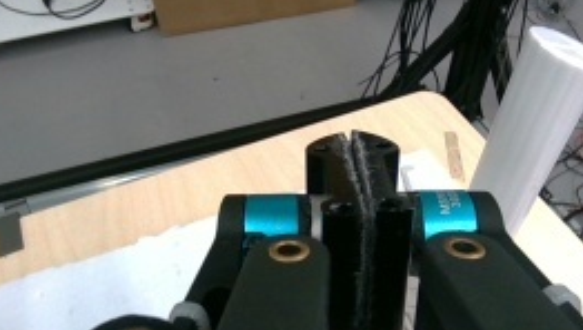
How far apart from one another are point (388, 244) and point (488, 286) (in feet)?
0.089

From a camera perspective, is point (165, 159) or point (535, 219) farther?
point (165, 159)

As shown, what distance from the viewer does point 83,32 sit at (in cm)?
182.8

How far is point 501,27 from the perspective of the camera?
120.2cm

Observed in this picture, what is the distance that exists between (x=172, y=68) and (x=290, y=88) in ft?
1.352

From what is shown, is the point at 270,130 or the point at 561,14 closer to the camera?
the point at 270,130

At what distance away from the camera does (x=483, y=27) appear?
1203 millimetres

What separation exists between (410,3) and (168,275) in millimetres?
942

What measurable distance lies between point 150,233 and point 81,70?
143.2 cm

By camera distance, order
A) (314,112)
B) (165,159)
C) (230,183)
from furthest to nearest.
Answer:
(314,112) → (165,159) → (230,183)

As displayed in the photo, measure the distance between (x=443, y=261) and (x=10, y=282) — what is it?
39.1cm

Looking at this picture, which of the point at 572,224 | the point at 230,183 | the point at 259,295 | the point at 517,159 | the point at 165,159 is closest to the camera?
the point at 259,295

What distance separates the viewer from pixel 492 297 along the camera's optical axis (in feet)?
0.201

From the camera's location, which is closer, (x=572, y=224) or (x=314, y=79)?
(x=572, y=224)

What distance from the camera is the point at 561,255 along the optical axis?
37.4cm

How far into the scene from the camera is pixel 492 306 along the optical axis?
0.196 feet

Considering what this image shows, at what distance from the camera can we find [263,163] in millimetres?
468

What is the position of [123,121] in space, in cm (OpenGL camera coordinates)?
(-50.3, 12.7, -148.4)

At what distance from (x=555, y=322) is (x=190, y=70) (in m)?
1.664

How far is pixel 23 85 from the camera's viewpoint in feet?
5.334

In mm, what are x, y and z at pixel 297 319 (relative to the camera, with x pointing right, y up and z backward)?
(1, -19, -59)

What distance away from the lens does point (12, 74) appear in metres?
1.667

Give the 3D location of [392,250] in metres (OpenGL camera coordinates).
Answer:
(0.019, -0.016, -0.090)
